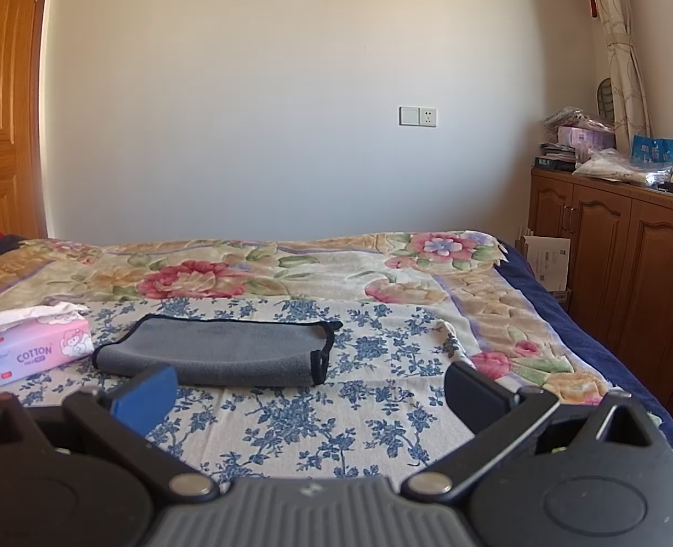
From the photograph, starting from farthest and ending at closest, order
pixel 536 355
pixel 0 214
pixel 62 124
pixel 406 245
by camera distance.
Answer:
1. pixel 62 124
2. pixel 0 214
3. pixel 406 245
4. pixel 536 355

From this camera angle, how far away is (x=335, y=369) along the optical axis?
482 millimetres

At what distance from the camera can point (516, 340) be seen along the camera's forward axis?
0.59m

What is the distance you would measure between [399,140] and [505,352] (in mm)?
1337

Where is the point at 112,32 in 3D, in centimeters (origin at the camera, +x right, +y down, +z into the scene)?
(-106.3, -117.2, 148.4)

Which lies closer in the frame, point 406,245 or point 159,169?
point 406,245

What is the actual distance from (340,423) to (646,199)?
3.780ft

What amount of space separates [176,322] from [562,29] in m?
2.07

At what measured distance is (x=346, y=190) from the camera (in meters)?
1.77

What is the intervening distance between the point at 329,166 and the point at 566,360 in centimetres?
139.5

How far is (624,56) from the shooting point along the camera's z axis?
116.0 centimetres

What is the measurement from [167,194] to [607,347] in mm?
1923

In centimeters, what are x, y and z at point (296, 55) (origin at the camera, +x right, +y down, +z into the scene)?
(-16.4, -94.6, 157.4)

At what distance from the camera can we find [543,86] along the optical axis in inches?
62.92

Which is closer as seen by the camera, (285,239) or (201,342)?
(201,342)

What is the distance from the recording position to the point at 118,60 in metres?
1.53

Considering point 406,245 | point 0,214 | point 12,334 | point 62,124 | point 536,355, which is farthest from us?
point 62,124

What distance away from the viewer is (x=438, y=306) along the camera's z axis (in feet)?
2.36

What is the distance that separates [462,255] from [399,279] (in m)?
0.23

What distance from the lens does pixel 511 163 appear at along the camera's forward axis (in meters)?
1.72

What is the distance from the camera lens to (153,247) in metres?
1.08

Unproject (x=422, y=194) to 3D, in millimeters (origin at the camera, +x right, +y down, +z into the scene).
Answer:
(385, -350, 1770)

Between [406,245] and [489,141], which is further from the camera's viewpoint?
[489,141]
